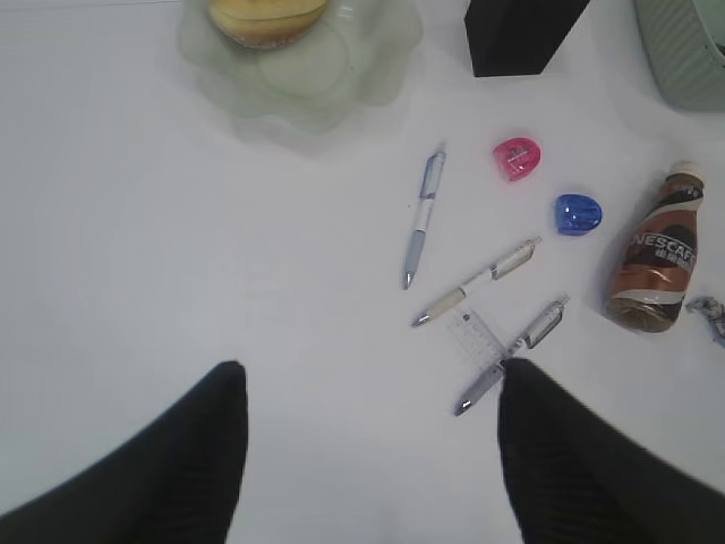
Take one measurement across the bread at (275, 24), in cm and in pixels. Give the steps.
Real size: about 8.9 cm
Opposite edges: (215, 24), (312, 24)
Size in the image = 312 - 215 = 97 px
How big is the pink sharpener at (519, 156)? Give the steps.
Real size: about 4.0 cm
Opposite edges: (499, 167), (538, 147)
Size in the image = sqrt((538 - 499)^2 + (167 - 147)^2) = 44 px
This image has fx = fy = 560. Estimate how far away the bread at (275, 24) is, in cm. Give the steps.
Distance = focal length * real size / size in the image = 560 * 8.9 / 97 = 51.4 cm
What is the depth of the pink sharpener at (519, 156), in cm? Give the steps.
Distance = focal length * real size / size in the image = 560 * 4.0 / 44 = 50.9 cm
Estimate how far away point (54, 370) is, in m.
0.451
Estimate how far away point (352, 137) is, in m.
0.532
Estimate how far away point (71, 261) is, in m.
0.476
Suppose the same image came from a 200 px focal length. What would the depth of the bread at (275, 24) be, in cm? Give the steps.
Distance = focal length * real size / size in the image = 200 * 8.9 / 97 = 18.4 cm
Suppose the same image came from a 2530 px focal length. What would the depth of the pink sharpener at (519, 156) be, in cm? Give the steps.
Distance = focal length * real size / size in the image = 2530 * 4.0 / 44 = 230.0 cm
